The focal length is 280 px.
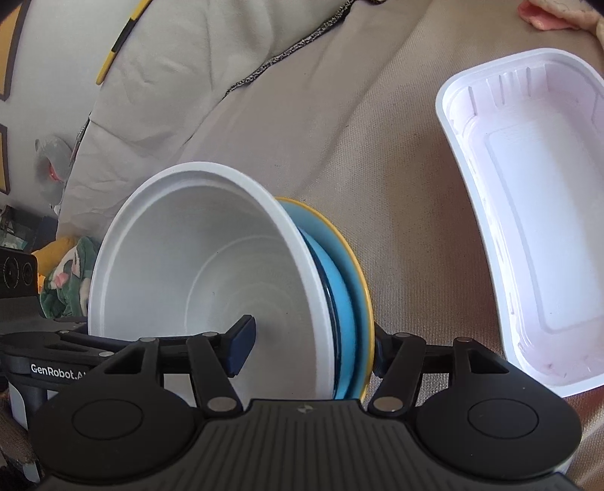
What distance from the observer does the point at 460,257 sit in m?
0.138

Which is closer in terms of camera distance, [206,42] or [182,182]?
[182,182]

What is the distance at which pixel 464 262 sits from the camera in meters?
0.136

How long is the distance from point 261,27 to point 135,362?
0.519 m

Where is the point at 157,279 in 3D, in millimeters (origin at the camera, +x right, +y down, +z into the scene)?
(-78, 13, 134)

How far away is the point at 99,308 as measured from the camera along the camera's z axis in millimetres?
113

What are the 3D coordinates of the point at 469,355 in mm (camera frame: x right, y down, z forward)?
(52, 32, 74)

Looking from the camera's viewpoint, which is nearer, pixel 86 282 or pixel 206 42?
pixel 206 42

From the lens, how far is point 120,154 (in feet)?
2.159

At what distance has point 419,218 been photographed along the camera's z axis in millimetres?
160

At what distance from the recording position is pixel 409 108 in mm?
184

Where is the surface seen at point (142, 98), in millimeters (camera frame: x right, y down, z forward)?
(-374, -359, 499)

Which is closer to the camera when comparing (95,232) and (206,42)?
(206,42)

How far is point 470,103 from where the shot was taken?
0.133 metres

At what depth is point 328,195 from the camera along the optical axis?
213 millimetres

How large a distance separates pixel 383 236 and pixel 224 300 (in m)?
0.103

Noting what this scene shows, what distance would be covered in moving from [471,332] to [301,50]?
0.437 meters

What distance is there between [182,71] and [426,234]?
56.5 cm

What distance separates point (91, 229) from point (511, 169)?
143.6cm

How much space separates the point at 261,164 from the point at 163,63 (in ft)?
1.319

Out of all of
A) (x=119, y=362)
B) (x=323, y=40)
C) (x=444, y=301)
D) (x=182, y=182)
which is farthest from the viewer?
(x=323, y=40)

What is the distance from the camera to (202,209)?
12.3 cm

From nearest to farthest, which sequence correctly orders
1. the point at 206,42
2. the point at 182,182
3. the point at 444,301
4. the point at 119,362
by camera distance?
the point at 119,362
the point at 182,182
the point at 444,301
the point at 206,42
